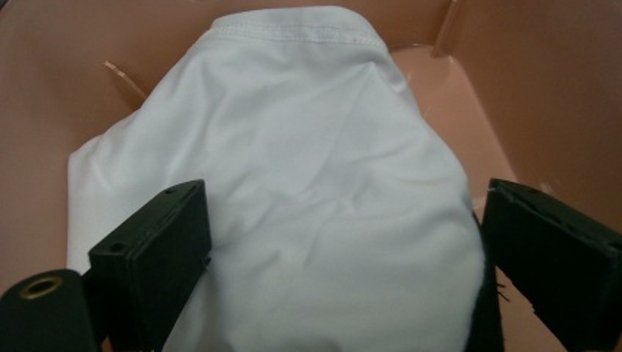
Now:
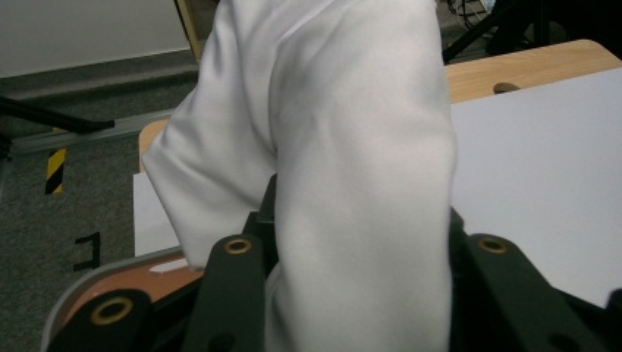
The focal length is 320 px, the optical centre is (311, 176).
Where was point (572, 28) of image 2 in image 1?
out of view
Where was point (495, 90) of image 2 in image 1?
out of view
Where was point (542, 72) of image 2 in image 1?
out of view
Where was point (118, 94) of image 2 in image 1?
out of view
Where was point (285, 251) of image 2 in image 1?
moved
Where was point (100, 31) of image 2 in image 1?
out of view
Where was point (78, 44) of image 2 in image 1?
out of view
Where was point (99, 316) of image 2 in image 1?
on the gripper
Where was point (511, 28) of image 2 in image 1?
out of view
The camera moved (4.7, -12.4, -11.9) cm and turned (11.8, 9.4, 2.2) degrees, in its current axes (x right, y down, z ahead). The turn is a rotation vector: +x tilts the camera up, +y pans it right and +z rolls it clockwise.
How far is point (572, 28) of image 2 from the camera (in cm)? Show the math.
In image 1: out of view, so can't triangulate
Estimated depth ≈ 135.3 cm
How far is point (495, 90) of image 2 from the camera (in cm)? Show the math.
In image 1: out of view, so can't triangulate
Estimated depth ≈ 50.4 cm
